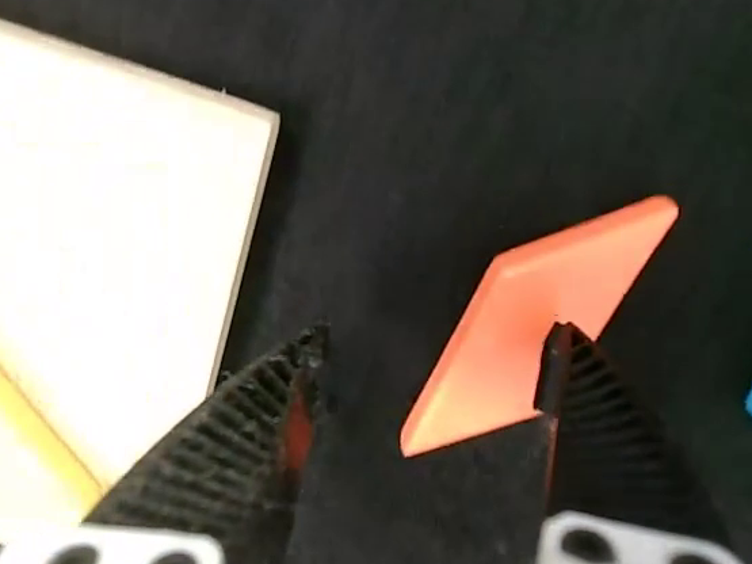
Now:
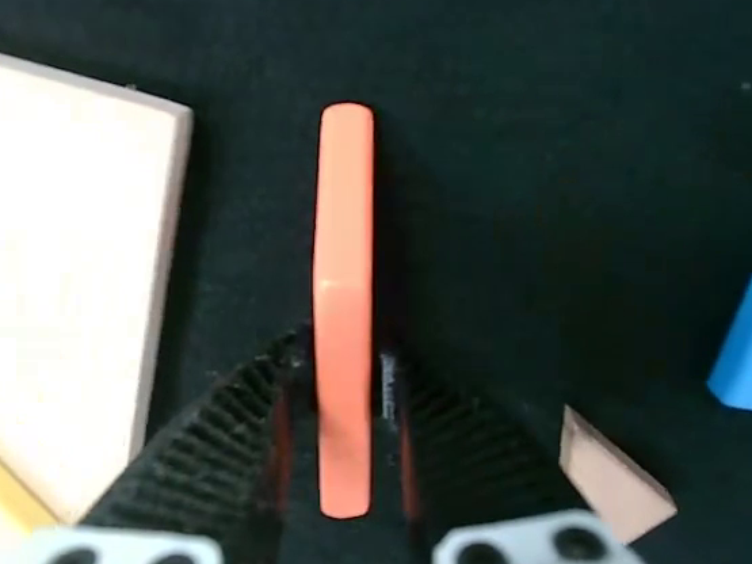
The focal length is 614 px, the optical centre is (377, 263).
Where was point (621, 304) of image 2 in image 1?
[672, 322]
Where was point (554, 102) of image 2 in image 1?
[628, 127]
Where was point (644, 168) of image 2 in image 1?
[706, 194]
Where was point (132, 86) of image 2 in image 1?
[224, 89]
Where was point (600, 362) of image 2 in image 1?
[647, 376]
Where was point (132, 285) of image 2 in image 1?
[206, 279]
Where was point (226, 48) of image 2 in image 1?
[320, 58]
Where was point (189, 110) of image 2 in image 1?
[277, 116]
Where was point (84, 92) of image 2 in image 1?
[182, 93]
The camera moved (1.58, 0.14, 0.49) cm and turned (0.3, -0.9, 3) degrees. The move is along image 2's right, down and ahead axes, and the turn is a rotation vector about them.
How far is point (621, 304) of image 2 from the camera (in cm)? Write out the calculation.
Same point in image 1: (672, 322)
Lens distortion: small
Without the rotation = (672, 322) rotated by (-0.3, 0.9, -3) degrees = (687, 310)
Disparity in x = 687 - 621 = 66 px
Pixels from centre = 687 - 377 = 310 px
Depth = (focal length · move right - pixels from centre · move ahead) / disparity = (614 · 1.58 - 310 · 0.49) / 66 = (970.12 - 151.9) / 66 = 818.22 / 66 = 12.4 cm
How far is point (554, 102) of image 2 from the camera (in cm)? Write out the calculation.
Same point in image 1: (628, 127)
Lens distortion: small
Without the rotation = (628, 127) rotated by (-0.3, 0.9, -3) degrees = (632, 116)
Disparity in x = 632 - 554 = 78 px
Pixels from centre = 632 - 377 = 255 px
Depth = (focal length · move right - pixels from centre · move ahead) / disparity = (614 · 1.58 - 255 · 0.49) / 78 = (970.12 - 124.95) / 78 = 845.17 / 78 = 10.8 cm
